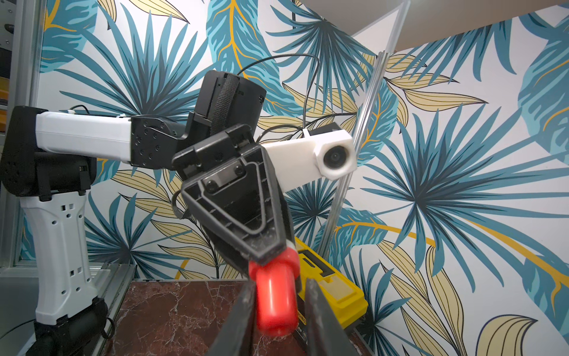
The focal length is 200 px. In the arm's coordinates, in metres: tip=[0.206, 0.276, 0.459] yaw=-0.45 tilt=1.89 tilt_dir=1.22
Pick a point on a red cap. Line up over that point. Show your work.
Red cap: at (275, 276)
Where the gripper would land: (281, 289)
Gap right in the picture ≈ -0.005 m
Gap up in the picture ≈ -0.005 m, after correcting for the viewing angle (in raw pixels, the point is above the landing spot)
Picture right, in the arm's axes = (cos(yaw), sin(yaw)) = (cos(-0.45), sin(-0.45)) = (0.900, -0.435)
Picture up, in the arm's axes = (-sin(yaw), cos(yaw)) = (0.435, 0.900)
Move = gap right × picture right + gap up × picture up = -0.005 × (0.900, -0.435) + (-0.005) × (0.435, 0.900) = (-0.007, -0.002) m
New position = tip + move = (0.206, 0.276) + (-0.007, -0.002) = (0.199, 0.274) m
Distance to move = √((-0.007)² + (-0.002)²) = 0.007 m
Lined up before the move (within 0.02 m)? 0.007 < 0.02, so yes
